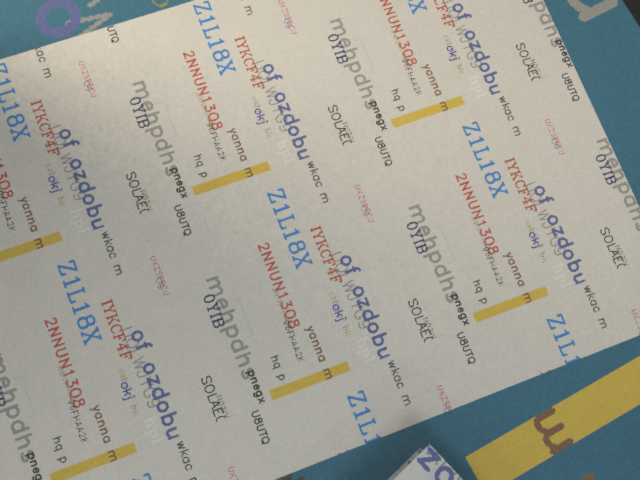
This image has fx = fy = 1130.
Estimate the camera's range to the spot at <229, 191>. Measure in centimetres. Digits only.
48.5

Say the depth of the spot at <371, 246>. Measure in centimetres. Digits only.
48.6

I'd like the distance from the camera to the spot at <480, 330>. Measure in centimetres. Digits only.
48.2

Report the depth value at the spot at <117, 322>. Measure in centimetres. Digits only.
46.6

